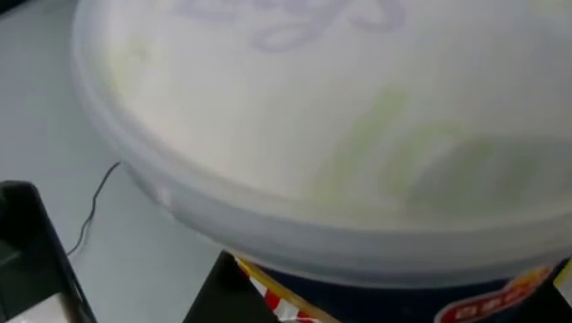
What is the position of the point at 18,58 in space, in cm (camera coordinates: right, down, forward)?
(-130.2, -49.9, 219.8)

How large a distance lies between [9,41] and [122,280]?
163.6cm

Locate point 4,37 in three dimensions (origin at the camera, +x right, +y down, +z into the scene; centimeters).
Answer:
(-145.0, -63.9, 234.1)

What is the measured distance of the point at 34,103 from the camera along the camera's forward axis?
1.97m

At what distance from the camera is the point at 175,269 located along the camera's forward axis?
1.33m

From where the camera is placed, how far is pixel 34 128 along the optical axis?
188.3 centimetres

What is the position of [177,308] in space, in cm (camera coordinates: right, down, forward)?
(-31.9, 43.8, 125.2)

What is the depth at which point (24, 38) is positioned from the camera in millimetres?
2272

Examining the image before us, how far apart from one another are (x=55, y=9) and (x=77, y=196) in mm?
1253

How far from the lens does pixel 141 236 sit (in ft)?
4.71

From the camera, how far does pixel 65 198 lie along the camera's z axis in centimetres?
161.2

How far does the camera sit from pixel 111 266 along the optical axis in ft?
4.58

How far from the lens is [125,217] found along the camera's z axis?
4.917 feet

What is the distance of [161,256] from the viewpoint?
136.9cm
